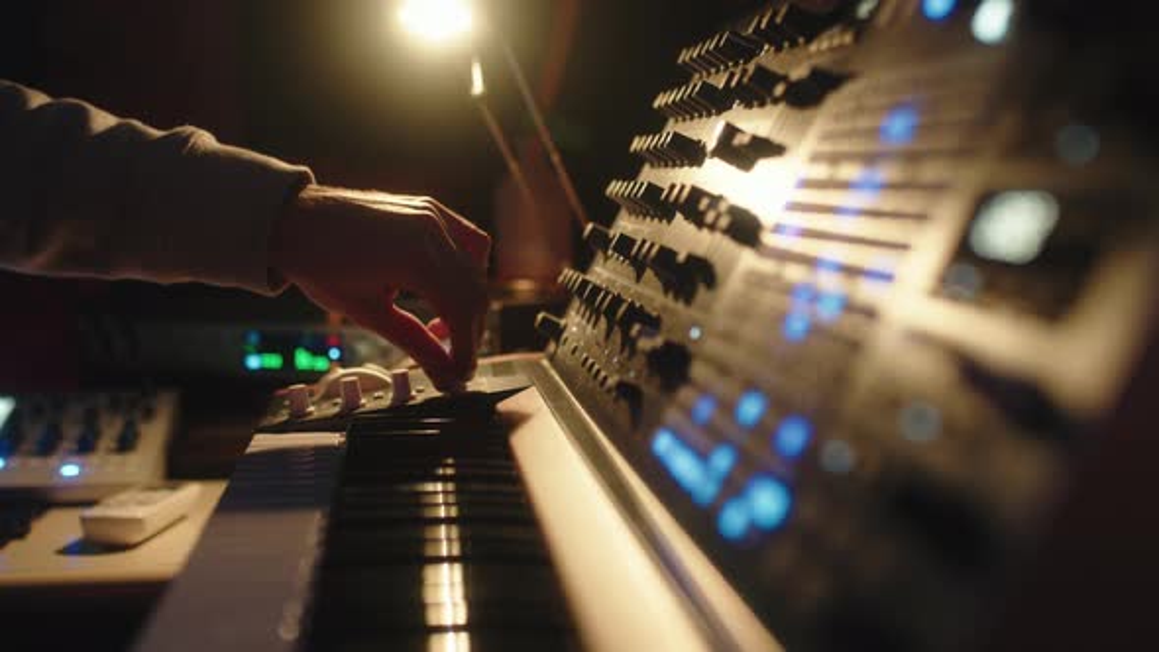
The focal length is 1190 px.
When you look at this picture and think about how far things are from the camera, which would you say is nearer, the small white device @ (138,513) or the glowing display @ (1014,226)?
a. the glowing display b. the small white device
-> a
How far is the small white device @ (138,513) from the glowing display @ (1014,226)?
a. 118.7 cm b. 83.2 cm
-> b
